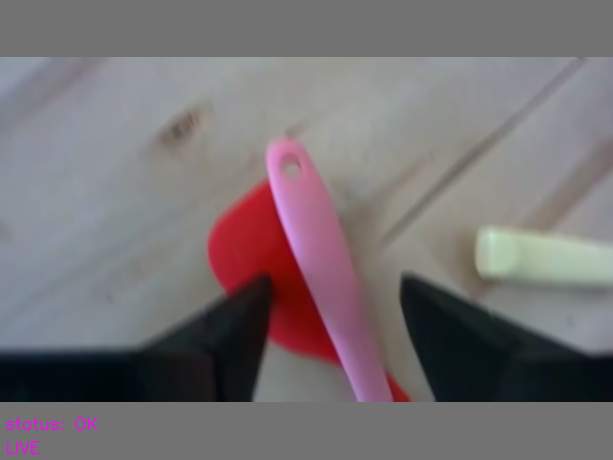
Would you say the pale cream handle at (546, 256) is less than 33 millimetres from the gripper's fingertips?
No.
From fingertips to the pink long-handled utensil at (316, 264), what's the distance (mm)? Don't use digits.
Twenty-three millimetres.
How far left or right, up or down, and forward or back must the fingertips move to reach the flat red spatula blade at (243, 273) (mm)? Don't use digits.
Thirty-one millimetres to the left; eight millimetres up; six millimetres back.
